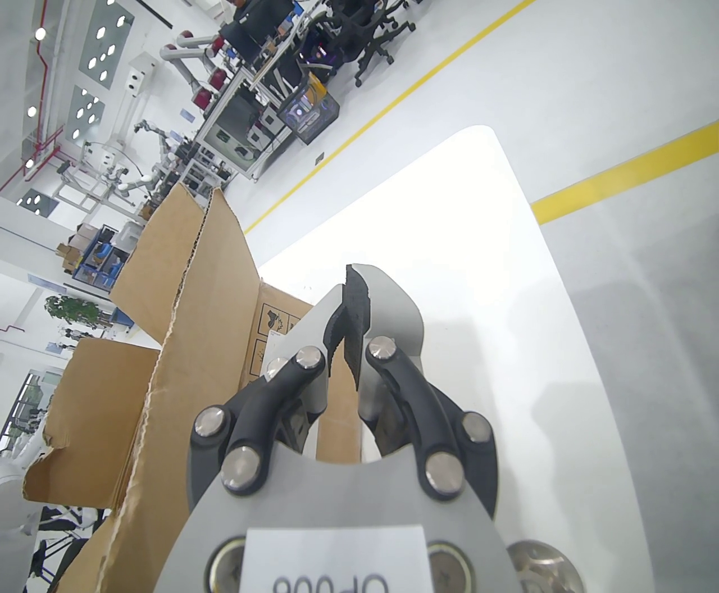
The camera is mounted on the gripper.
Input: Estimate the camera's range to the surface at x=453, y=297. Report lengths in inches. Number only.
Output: 11.7
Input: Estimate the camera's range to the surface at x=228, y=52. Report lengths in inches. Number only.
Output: 117.1
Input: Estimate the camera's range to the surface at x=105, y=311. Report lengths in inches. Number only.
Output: 213.8
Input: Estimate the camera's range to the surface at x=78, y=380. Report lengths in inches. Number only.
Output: 15.1
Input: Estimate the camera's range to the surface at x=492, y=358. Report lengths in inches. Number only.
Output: 9.6
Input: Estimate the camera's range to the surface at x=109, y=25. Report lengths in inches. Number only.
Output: 156.1
